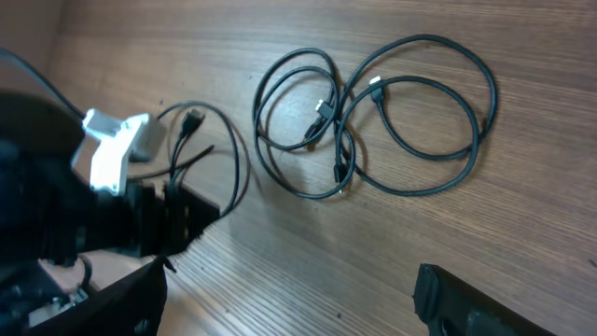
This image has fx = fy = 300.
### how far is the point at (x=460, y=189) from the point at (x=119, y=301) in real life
Around 30.3 cm.

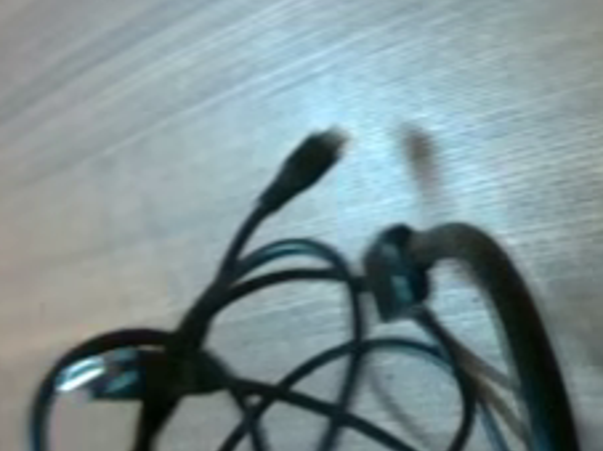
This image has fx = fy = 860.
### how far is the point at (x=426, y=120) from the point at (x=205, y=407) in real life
Around 20.7 cm.

